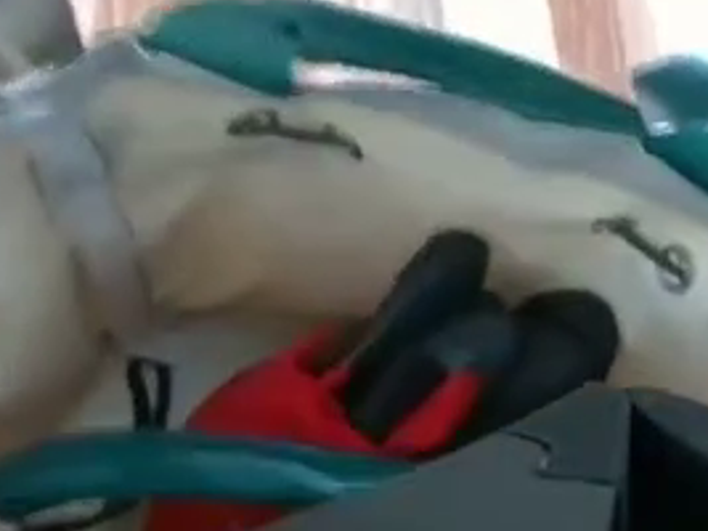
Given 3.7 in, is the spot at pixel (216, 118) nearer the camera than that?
No
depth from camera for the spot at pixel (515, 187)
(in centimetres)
Roughly 16.2 cm.
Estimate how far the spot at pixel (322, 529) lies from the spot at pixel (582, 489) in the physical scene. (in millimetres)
My estimate is 18 mm.
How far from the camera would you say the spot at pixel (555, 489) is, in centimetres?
That's 5.8 cm.
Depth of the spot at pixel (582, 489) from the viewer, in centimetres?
Its depth is about 5.7 cm.
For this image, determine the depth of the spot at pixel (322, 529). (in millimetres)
51 mm.
